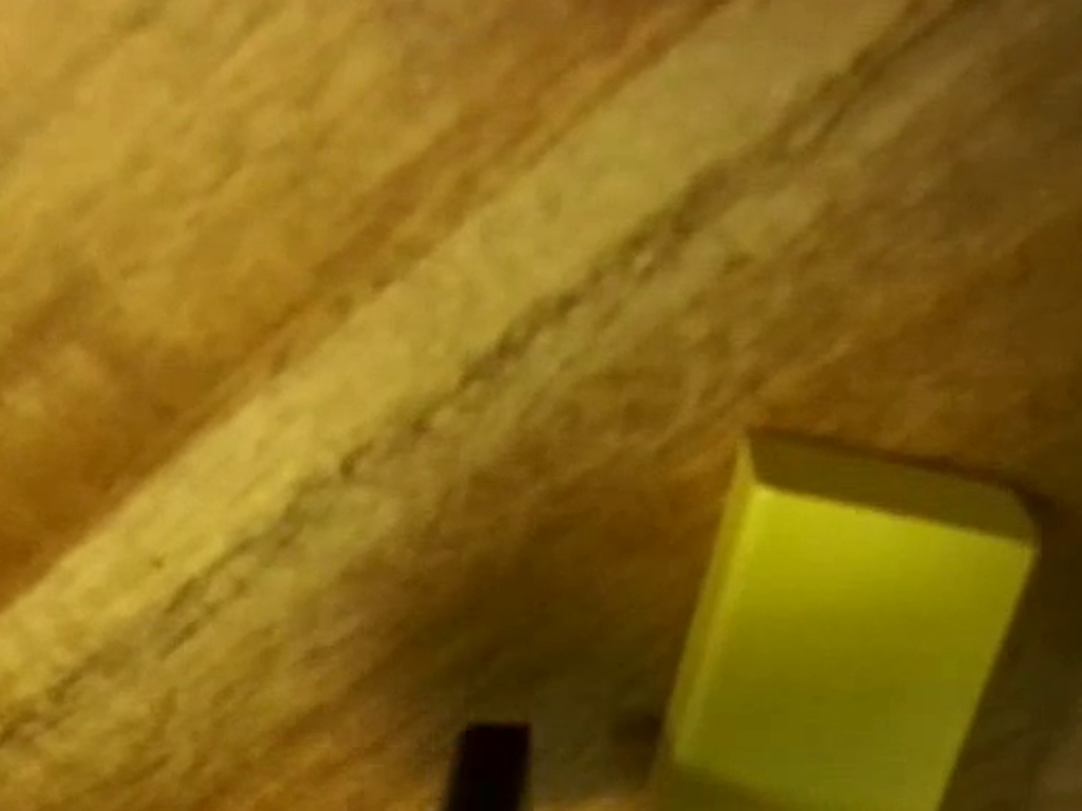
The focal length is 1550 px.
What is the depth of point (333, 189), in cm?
14.3
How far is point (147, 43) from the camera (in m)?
0.14
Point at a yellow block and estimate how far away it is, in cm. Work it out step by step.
Pixel: (833, 712)
Edges: (674, 686), (955, 766)
Apparent span = √((955 - 674)² + (766 - 686)²) = 292 px
Physical span ≈ 3.0 cm
Depth = focal length · physical span / apparent span = 1550 · 3.0 / 292 = 15.9 cm
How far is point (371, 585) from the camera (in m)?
0.16
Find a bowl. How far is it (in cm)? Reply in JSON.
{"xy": [92, 397], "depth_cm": 15.1}
